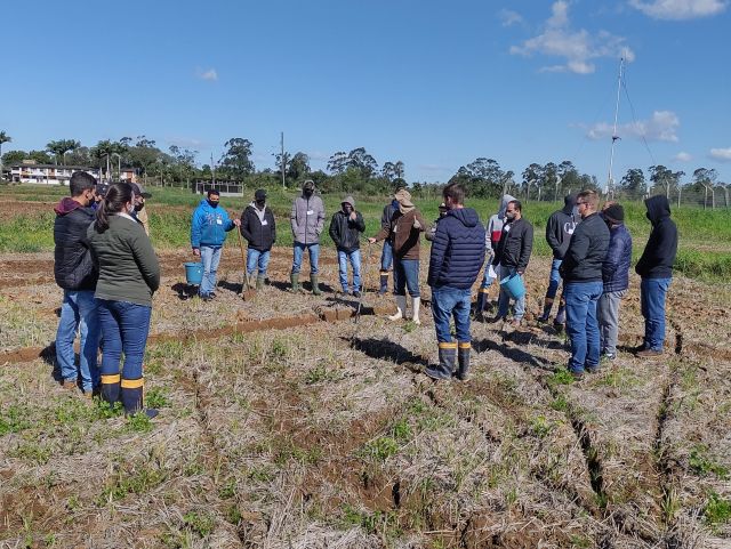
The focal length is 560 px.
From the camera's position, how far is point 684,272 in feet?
47.4

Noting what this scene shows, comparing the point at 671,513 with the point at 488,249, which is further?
the point at 488,249

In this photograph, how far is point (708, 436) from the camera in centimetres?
482

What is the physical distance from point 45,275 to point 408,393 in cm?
882

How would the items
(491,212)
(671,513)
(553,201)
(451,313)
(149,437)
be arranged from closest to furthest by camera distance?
(671,513)
(149,437)
(451,313)
(491,212)
(553,201)

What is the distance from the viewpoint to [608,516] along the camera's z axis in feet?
12.2

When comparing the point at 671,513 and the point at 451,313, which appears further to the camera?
the point at 451,313

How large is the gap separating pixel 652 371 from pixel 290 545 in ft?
16.0

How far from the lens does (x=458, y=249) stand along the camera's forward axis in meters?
5.60

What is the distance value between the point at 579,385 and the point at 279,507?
3.62m

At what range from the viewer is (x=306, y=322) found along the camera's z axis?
834cm

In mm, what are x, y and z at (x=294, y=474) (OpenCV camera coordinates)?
(-517, 1449, 4043)

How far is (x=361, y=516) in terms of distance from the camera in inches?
143

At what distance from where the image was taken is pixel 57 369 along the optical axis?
5898 millimetres

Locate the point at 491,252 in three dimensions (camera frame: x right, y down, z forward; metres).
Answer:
(2.02, -0.35, 8.92)

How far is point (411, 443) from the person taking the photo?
4.50 metres

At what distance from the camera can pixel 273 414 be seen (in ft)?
16.5

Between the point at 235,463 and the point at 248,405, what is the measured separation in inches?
40.4

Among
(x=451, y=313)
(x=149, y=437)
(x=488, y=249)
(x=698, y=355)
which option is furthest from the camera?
(x=488, y=249)

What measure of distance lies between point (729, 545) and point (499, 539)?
138 centimetres

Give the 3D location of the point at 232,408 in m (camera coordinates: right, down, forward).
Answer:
(-1.23, 1.23, 5.15)

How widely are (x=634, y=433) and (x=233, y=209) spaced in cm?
2894

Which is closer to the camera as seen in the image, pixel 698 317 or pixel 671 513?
pixel 671 513
